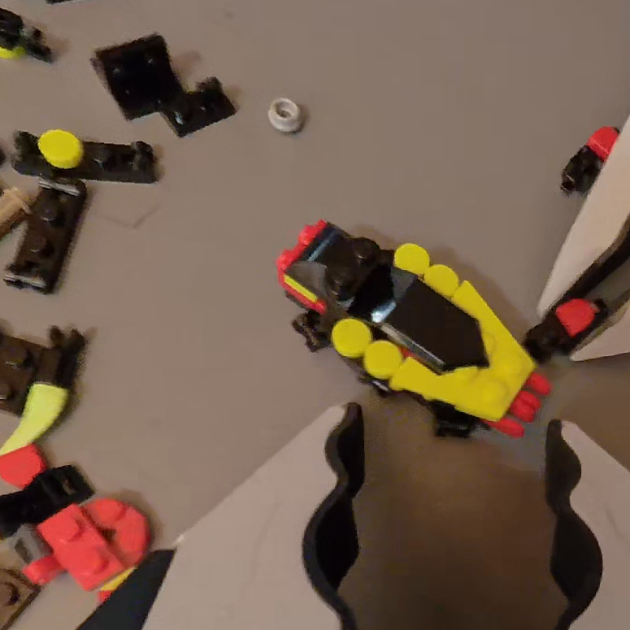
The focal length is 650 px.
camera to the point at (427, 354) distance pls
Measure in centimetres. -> Around 14.0 centimetres.
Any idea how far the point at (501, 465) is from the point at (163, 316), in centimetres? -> Roughly 8.6 centimetres.
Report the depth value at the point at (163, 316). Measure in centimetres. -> 16.7 centimetres, roughly.
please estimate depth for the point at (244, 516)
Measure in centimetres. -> Depth: 10.2 centimetres.
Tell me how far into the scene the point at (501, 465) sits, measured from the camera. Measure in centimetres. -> 15.2 centimetres from the camera.
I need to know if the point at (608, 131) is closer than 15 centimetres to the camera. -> no
